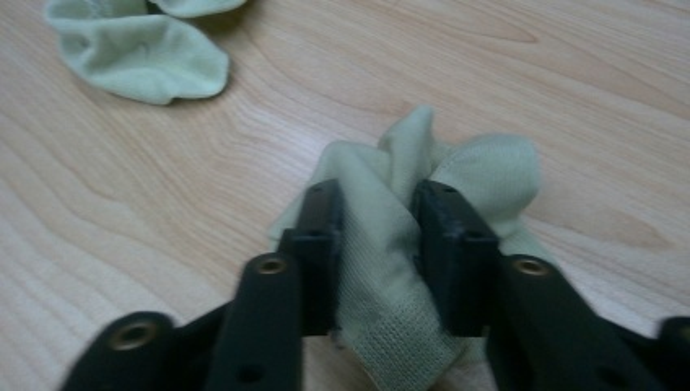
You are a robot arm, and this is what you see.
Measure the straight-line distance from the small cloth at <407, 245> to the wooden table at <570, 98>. 10.1 cm
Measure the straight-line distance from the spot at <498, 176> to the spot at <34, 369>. 14.3 cm
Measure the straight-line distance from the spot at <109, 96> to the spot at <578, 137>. 19.1 cm
